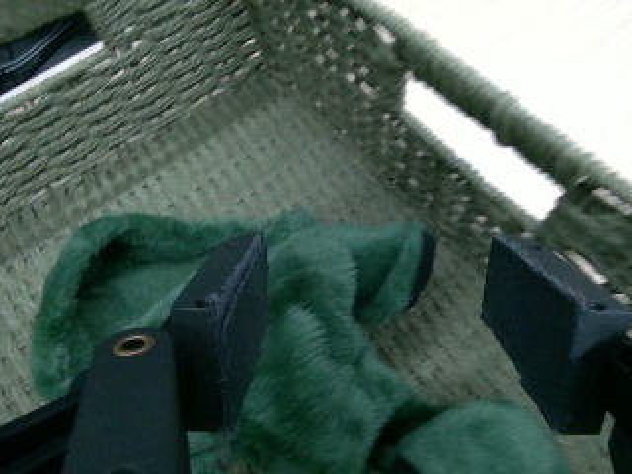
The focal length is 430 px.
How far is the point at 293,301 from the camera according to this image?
16.6cm

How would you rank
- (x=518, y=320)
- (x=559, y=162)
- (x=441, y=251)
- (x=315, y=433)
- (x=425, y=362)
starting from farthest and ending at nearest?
1. (x=441, y=251)
2. (x=425, y=362)
3. (x=315, y=433)
4. (x=559, y=162)
5. (x=518, y=320)

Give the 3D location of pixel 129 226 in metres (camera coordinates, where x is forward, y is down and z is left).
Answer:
(0.210, -0.005, 0.089)

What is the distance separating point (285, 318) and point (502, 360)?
119 mm

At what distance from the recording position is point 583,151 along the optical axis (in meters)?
0.13

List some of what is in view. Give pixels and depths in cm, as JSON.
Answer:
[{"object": "cloth", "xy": [334, 326], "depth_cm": 16.9}, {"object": "basket", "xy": [334, 60], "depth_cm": 22.2}]

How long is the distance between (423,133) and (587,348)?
0.484ft

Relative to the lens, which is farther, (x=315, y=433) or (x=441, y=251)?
(x=441, y=251)

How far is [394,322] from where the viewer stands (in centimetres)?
22.7

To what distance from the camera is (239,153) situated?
0.956ft

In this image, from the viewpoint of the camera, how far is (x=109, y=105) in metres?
0.28

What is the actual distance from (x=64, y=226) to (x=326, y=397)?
217mm

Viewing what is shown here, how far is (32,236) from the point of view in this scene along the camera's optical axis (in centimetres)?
28.0

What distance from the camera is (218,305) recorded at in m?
0.07

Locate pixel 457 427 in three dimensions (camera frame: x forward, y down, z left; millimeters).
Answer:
(155, 71, -52)

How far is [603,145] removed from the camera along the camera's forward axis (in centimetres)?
26.1

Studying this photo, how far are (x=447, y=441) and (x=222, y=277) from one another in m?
0.12

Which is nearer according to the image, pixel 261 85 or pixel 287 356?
pixel 287 356
